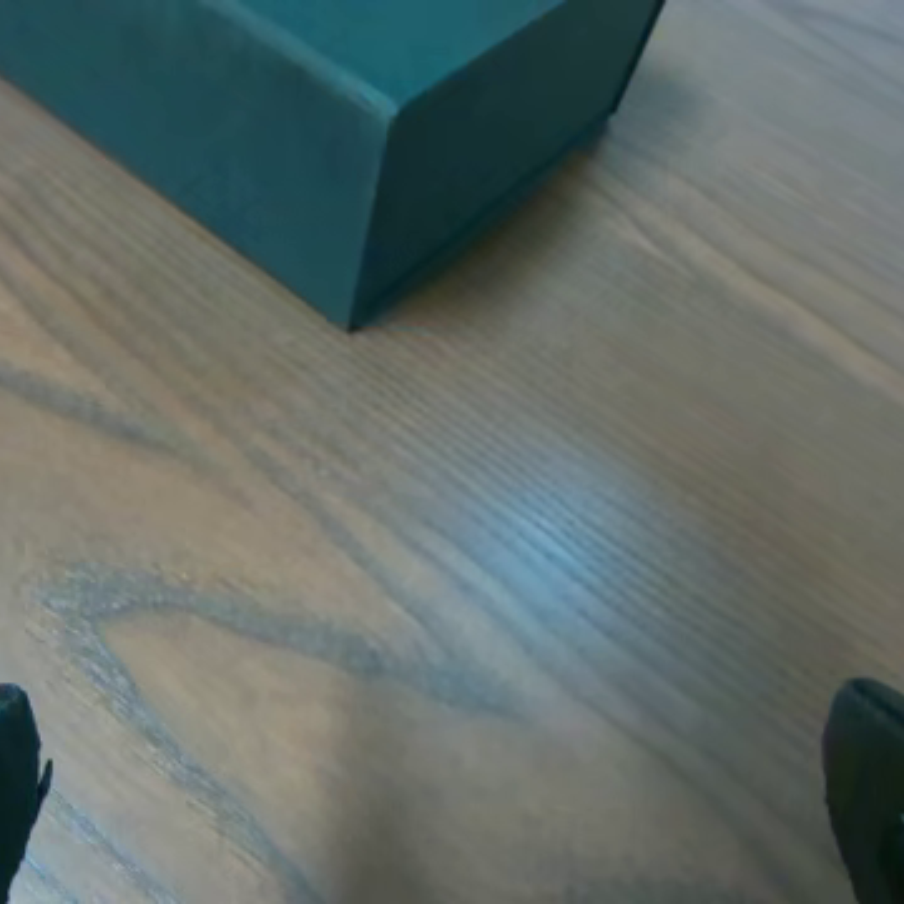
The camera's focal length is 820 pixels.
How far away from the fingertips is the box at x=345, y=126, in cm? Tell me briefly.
Distance from the fingertips to the box at x=345, y=126: 15.7 cm.
